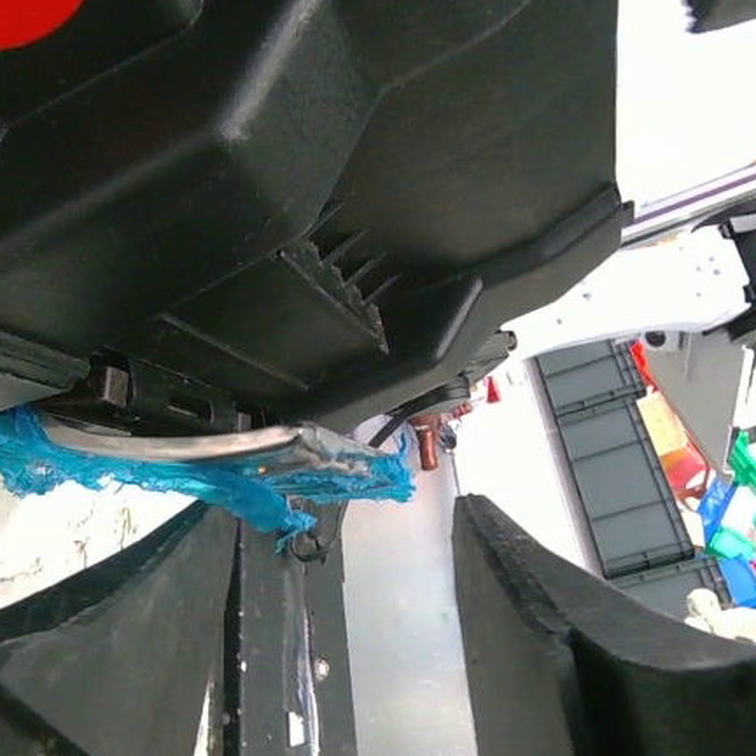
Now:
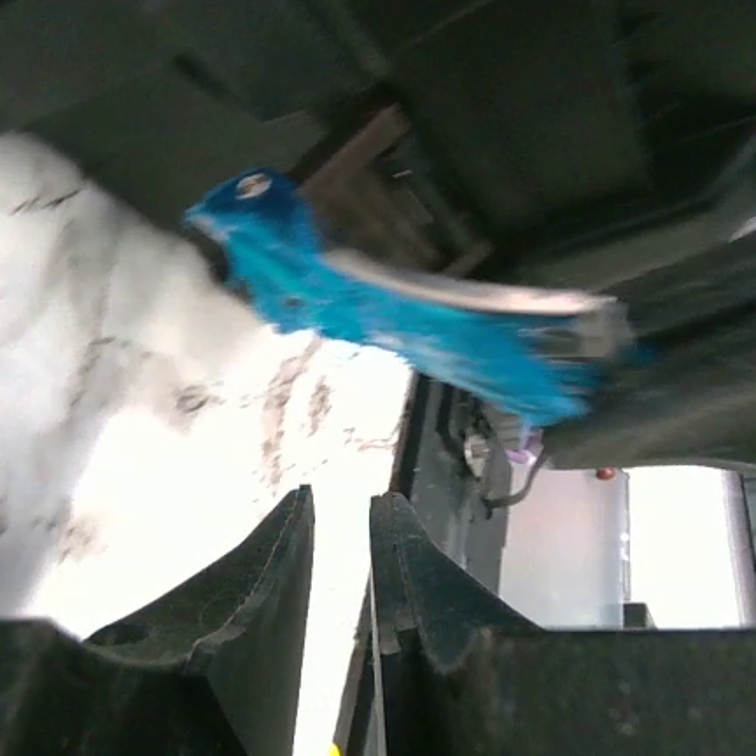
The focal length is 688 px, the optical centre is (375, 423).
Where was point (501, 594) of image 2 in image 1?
[349, 628]
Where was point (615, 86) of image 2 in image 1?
[326, 301]
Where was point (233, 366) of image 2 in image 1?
[16, 535]
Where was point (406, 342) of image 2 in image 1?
moved
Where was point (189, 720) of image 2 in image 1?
on the gripper
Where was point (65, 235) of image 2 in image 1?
out of view
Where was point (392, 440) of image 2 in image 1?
hidden
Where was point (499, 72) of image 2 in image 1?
[210, 317]
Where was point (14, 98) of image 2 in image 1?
out of view
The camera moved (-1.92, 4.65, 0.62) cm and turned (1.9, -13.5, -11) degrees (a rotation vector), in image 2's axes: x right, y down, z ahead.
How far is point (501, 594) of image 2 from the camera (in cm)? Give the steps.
In image 1: (349, 628)
Lens distortion: small
Corrected for the turn = (349, 628) rotated by (-1.9, 13.5, 11) degrees = (470, 663)
Disparity in y = 663 - 594 = 69 px
Pixels from centre = 663 - 423 = 240 px
Depth = (focal length · move down - pixels from centre · move ahead) / disparity = (688 · 4.65 - 240 · 0.62) / 69 = (3199.2 - 148.8) / 69 = 3050.4 / 69 = 44.2 cm
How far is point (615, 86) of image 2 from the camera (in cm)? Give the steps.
In image 1: (326, 301)
Lens distortion: small
Corrected for the turn = (326, 301) rotated by (-1.9, 13.5, 11) degrees = (510, 331)
Disparity in y = 331 - 86 = 245 px
Pixels from centre = 331 - 423 = -92 px
Depth = (focal length · move down - pixels from centre · move ahead) / disparity = (688 · 4.65 - (-92) · 0.62) / 245 = (3199.2 - (-57.04)) / 245 = 3256.24 / 245 = 13.3 cm
